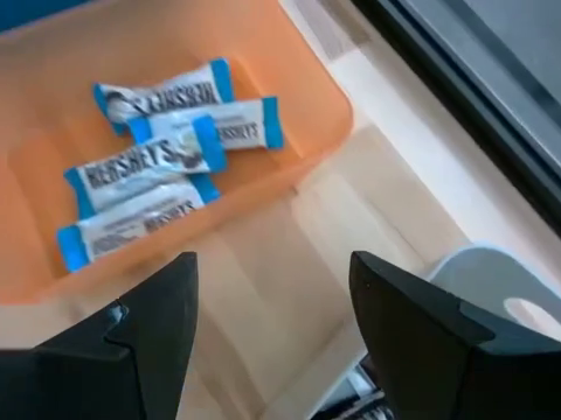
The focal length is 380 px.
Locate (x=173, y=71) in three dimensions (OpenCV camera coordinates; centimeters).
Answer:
(-7.3, -9.4, 25.2)

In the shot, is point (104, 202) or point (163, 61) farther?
point (163, 61)

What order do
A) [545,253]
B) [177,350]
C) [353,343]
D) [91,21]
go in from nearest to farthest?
[177,350]
[91,21]
[353,343]
[545,253]

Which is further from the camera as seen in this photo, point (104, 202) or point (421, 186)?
point (421, 186)

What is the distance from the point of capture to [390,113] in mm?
271

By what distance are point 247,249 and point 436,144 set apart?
0.491 feet

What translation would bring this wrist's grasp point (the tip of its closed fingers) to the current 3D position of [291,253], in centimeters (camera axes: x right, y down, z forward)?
(0.5, 0.9, 12.2)

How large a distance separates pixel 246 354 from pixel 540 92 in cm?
27.0

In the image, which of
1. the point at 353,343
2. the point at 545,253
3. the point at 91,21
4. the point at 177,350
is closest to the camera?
the point at 177,350

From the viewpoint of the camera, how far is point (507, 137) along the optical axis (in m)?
0.260

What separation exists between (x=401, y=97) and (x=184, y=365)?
0.247m

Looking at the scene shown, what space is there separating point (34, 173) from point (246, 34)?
159 millimetres

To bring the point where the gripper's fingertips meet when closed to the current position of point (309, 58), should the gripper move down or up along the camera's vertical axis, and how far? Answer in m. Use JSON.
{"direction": "up", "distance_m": 0.097}

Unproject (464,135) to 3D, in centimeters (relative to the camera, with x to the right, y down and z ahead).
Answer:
(12.7, -5.2, 27.4)

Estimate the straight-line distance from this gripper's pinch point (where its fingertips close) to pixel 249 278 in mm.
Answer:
118

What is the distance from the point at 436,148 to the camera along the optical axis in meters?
0.268

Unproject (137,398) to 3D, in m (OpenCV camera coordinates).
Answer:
(-0.023, 0.030, 0.058)

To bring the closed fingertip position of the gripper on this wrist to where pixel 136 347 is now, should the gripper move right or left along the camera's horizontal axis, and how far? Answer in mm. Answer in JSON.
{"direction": "left", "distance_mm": 23}

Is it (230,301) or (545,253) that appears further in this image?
(545,253)

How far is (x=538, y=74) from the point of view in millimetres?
288

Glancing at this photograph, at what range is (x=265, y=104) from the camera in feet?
0.786

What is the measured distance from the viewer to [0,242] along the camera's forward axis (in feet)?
0.581

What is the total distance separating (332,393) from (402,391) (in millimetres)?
138

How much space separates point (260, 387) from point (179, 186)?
0.397ft

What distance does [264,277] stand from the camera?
0.225m

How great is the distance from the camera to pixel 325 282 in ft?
0.753

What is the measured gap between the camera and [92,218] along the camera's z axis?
20.3 centimetres
